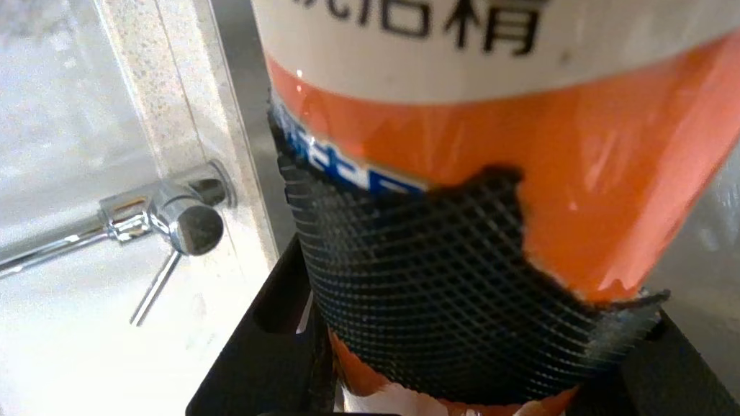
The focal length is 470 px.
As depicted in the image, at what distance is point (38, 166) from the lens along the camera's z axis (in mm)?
424

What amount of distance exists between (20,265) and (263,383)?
402mm

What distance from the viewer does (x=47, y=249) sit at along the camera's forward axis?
39.7cm

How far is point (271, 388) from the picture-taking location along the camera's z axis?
0.078 meters

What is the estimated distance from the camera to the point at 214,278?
55.5cm

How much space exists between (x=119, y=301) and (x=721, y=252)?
55.6 centimetres

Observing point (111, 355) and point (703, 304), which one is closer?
point (703, 304)

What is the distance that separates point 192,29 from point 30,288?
28.4cm

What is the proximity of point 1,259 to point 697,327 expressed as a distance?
56.3 cm

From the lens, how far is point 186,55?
1.402ft

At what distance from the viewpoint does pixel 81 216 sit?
1.488ft

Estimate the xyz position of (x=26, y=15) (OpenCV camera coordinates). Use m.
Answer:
(-0.275, -0.155, 0.394)

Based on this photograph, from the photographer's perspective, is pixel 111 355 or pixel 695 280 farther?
pixel 111 355

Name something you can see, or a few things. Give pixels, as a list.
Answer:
- dish soap bottle (486, 132)

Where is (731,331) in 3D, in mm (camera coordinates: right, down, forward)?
(286, 98, 346)

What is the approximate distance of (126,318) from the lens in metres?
0.509

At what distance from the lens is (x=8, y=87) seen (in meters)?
0.397
